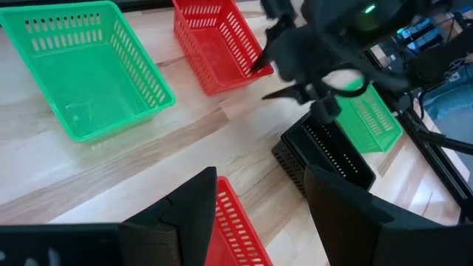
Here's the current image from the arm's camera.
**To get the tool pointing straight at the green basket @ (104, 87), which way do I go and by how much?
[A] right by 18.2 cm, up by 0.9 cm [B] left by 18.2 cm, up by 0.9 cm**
[B]

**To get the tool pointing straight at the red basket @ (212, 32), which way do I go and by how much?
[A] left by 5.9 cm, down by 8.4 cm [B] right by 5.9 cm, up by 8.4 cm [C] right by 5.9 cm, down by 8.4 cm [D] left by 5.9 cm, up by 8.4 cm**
[D]

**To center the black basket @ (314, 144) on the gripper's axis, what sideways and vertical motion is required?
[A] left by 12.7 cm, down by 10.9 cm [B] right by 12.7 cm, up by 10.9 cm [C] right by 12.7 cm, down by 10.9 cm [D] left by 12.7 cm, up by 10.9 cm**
[C]

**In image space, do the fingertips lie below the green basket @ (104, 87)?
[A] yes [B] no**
[A]

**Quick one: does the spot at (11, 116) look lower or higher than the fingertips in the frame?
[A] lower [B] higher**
[B]

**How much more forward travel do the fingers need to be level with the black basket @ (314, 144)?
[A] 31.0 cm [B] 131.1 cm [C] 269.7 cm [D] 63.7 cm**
[A]

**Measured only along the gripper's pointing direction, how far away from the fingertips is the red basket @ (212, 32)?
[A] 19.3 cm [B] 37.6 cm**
[B]

